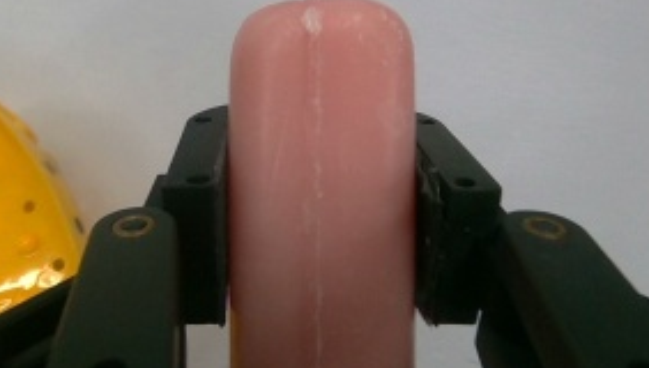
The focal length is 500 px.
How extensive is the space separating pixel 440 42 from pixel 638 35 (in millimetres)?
95

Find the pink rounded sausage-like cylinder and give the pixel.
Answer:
(323, 173)

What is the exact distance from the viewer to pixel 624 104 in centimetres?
23.5

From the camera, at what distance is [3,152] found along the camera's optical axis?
164mm

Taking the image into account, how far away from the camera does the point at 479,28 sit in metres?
0.23

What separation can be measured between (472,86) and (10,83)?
0.657ft

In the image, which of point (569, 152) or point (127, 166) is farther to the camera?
point (569, 152)

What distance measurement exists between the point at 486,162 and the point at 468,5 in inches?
2.92

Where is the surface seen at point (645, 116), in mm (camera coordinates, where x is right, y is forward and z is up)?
(143, 235, 31)

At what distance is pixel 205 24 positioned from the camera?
215 mm

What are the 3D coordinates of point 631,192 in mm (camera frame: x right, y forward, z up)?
(131, 227, -3)

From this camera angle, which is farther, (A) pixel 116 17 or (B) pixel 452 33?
(B) pixel 452 33

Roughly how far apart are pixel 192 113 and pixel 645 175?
19.8 cm

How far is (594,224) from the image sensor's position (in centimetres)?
22.2

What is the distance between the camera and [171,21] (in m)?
0.21

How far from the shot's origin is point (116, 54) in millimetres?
207

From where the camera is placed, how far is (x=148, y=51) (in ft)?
0.69
